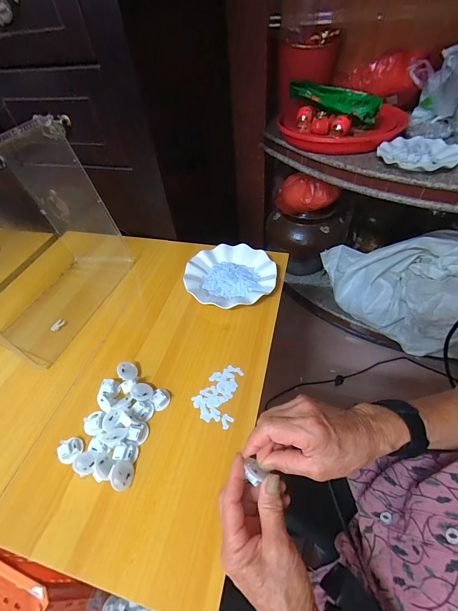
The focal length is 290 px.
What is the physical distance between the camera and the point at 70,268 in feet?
2.24

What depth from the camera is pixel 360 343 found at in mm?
1085

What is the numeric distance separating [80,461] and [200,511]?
16.6cm

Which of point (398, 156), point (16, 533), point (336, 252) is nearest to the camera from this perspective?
point (16, 533)

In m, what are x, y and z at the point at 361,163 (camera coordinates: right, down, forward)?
(0.334, -0.357, 0.742)

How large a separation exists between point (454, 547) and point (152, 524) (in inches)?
11.99

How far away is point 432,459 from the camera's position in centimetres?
35.3

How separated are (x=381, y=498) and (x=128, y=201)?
0.73 meters

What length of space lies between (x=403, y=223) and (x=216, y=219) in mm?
770

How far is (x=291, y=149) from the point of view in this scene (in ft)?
2.90

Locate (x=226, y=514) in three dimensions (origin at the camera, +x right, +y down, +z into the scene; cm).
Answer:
(-0.3, 20.3, 28.7)

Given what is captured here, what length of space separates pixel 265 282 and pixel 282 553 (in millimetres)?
421

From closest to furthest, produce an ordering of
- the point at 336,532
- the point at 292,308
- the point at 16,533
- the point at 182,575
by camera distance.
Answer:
the point at 182,575
the point at 16,533
the point at 336,532
the point at 292,308

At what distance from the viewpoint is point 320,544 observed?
1.426 ft

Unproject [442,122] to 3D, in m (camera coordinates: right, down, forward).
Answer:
(0.580, -0.496, 0.801)

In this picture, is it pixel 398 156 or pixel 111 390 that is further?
pixel 398 156

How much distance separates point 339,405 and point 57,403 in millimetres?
796

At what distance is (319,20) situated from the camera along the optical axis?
0.92m

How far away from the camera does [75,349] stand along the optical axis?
0.53m

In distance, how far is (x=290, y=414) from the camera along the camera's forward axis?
0.30m

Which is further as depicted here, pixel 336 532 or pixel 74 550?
pixel 336 532

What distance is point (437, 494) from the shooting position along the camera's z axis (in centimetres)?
29.3

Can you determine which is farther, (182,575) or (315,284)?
(315,284)
